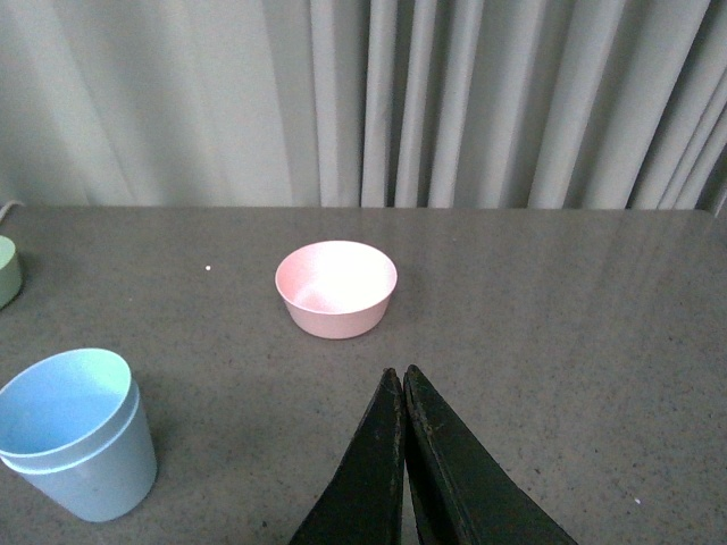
depth of the point at 245,176
Answer in a sentence.
=> Measured from the camera, the point at 245,176 is 25.5 inches away.
What's the camera depth reading for the point at 384,52? Answer in a sentence.
=> The point at 384,52 lies at roughly 20.4 inches from the camera.
The point at 387,226 and the point at 67,460: which of them is farther from the lens? Answer in a sentence.
=> Comparing how far the point at 387,226 and the point at 67,460 are from the camera, the farther is the point at 387,226.
Estimate depth: the point at 509,231. Answer in a sentence.
=> The point at 509,231 appears at a camera distance of 24.4 inches.
If I'm looking through this camera, how far away is the point at 250,296? Answer in a sentence.
=> The distance between the lens and the point at 250,296 is 19.5 inches.
